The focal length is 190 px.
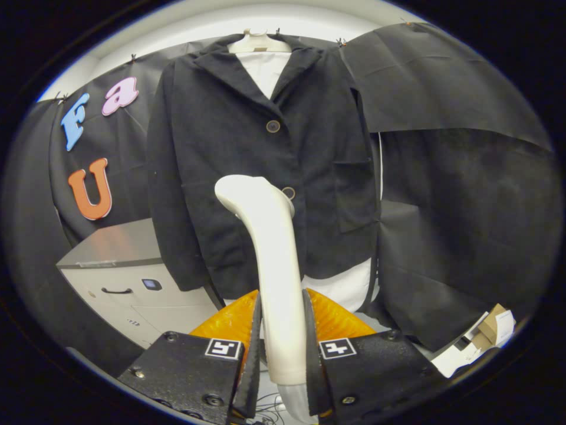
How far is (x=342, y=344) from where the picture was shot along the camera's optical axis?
0.204 feet

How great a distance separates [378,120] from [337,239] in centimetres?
69.2

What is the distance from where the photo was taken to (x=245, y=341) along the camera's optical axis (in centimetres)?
7.2

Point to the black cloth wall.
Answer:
(463, 195)

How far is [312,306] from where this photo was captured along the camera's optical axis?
0.11m

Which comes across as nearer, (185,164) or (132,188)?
(185,164)

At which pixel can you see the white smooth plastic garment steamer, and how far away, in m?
(270, 260), 0.126 m

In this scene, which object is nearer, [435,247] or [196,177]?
[196,177]

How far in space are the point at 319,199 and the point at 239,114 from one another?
0.21 m

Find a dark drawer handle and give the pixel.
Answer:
(125,291)

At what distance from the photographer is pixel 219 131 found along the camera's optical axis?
24.6 centimetres

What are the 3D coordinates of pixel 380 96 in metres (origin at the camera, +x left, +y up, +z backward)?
(-0.425, 0.587, -0.592)

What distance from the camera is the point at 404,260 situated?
82.0 cm

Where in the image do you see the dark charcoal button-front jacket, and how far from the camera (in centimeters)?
(233, 147), 25.6 centimeters

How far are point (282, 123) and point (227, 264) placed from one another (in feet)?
0.89

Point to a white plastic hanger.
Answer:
[257, 43]

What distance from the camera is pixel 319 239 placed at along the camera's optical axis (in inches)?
12.96

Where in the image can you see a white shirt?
(265, 70)

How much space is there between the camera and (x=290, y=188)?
0.29m

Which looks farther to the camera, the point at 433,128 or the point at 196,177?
the point at 433,128

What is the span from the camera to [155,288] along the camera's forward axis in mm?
312

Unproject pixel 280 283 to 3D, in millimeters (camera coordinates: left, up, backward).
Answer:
(2, -53, -116)

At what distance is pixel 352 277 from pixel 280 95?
43.2 centimetres
